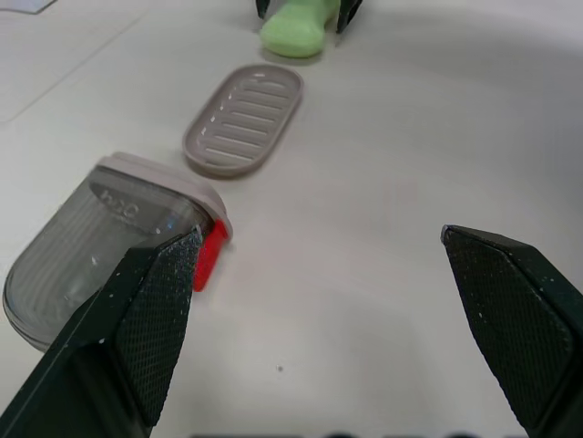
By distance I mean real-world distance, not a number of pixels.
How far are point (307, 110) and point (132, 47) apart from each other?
163 millimetres

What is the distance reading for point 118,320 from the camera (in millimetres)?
59

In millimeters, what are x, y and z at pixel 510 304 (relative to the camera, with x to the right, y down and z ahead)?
(44, 17, 72)

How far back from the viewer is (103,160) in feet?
0.532

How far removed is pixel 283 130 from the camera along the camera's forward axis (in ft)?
0.717

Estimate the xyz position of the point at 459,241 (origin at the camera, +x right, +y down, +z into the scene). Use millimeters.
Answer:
(44, 6, 94)

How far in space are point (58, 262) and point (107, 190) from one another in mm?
36

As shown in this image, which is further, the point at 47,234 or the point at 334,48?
the point at 334,48

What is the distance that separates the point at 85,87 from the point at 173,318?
0.244m

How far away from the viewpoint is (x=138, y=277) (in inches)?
2.66

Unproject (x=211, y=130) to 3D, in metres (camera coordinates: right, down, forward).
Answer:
(-0.050, -0.054, 0.221)

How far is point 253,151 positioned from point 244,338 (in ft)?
0.358

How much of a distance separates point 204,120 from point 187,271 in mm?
154

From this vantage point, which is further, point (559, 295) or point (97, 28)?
point (97, 28)

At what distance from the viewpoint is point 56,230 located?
0.153 m

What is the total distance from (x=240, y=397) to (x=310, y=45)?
0.229m

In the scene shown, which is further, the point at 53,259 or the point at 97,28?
the point at 97,28

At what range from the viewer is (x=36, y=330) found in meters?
0.124

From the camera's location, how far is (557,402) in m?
0.060

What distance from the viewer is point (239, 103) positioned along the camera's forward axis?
0.775 feet

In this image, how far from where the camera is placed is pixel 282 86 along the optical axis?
0.798ft

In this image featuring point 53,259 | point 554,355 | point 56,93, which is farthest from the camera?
point 56,93

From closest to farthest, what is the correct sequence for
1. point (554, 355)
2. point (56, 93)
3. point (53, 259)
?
point (554, 355) → point (53, 259) → point (56, 93)
